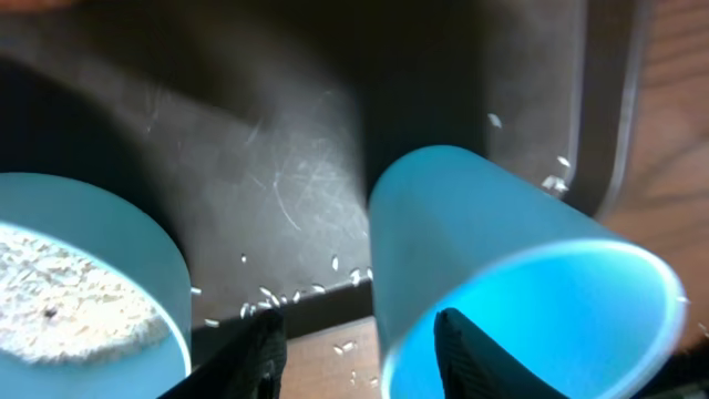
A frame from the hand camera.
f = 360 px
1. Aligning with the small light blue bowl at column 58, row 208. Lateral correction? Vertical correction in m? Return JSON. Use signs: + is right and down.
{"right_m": -0.091, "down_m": -0.022}
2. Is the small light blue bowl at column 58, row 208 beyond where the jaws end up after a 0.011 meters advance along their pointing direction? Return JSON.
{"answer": true}
